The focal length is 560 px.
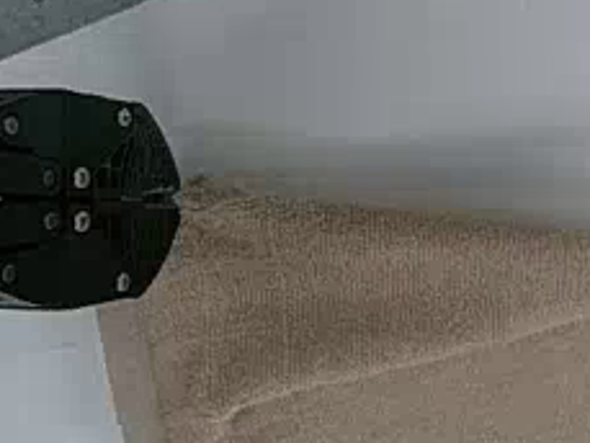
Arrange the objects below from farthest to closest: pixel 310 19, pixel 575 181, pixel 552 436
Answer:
pixel 552 436 > pixel 575 181 > pixel 310 19

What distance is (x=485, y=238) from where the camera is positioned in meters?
0.241

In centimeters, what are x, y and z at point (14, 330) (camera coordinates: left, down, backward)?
(11.4, 4.4, -24.6)

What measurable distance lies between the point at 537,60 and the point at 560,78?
1.4cm

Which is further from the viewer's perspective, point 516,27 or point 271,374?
point 271,374

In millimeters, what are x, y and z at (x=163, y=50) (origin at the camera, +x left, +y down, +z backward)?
(50, -67, -222)

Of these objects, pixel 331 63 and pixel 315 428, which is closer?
pixel 331 63

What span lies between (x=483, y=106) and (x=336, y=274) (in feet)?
0.316

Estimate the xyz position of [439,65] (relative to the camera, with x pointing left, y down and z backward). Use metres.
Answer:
(-0.060, -0.065, -0.225)

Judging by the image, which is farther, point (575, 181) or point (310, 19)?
point (575, 181)

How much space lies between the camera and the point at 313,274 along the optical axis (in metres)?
0.242

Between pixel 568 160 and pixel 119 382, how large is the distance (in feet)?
0.729

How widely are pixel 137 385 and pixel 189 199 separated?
8.7 centimetres

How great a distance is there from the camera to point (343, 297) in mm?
247

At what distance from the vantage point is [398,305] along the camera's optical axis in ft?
0.814

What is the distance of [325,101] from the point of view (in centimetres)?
22.8

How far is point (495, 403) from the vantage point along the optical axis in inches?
10.95

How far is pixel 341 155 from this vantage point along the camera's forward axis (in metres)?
0.235

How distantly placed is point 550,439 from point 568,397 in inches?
1.03

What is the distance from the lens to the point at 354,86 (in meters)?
0.226

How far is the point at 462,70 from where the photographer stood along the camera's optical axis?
227mm

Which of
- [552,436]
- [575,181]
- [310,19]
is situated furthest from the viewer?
[552,436]

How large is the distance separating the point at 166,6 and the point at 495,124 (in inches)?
5.64
